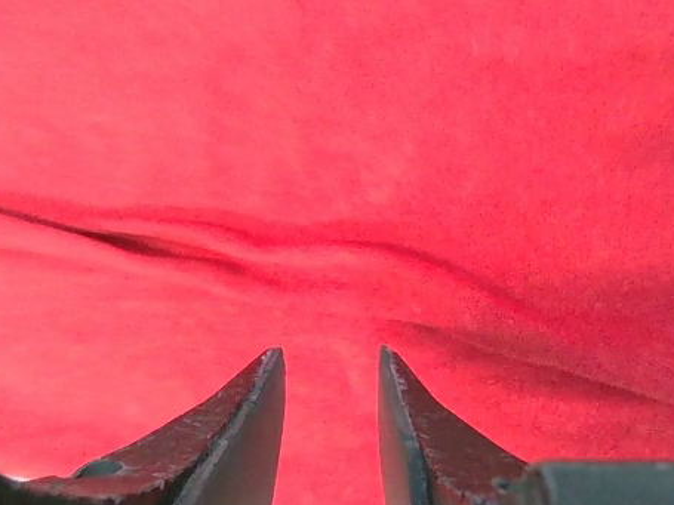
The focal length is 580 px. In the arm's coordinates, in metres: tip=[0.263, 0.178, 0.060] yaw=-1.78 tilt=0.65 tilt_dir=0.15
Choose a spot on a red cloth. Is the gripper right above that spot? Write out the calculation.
Red cloth: at (513, 162)
Spot straight below the gripper: (374, 311)
Offset right in the picture ≈ 0.042 m
Offset up in the picture ≈ 0.049 m
Picture right, in the arm's axes = (cos(yaw), sin(yaw)) = (cos(-1.78), sin(-1.78)) = (-0.208, -0.978)
Picture up, in the arm's axes = (-sin(yaw), cos(yaw)) = (0.978, -0.208)
Move = offset right * picture right + offset up * picture up = 0.042 * (-0.208, -0.978) + 0.049 * (0.978, -0.208) = (0.039, -0.051) m
New position = tip + move = (0.263, 0.178) + (0.039, -0.051) = (0.302, 0.127) m
Length of the move = sqrt(0.039^2 + (-0.051)^2) = 0.064 m
Lined up (within 0.02 m)? 0.064 >= 0.02, so no
